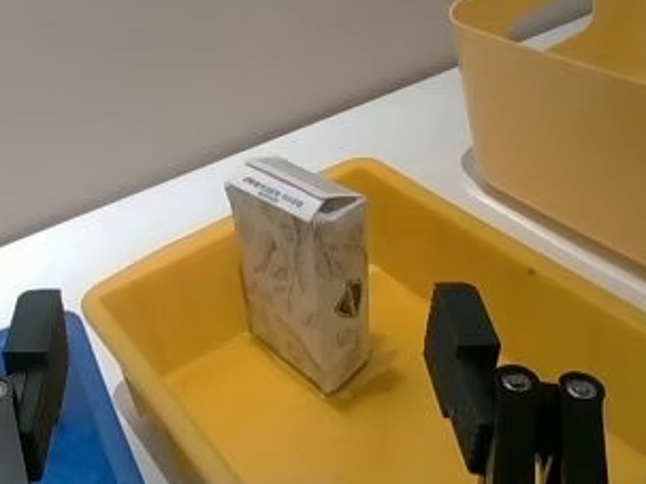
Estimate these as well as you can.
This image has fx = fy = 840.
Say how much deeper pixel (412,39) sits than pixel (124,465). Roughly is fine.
About 362 millimeters

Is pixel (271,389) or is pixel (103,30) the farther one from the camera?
Pixel (103,30)

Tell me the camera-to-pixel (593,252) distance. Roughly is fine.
About 464 millimeters

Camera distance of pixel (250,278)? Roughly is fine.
About 405 millimeters

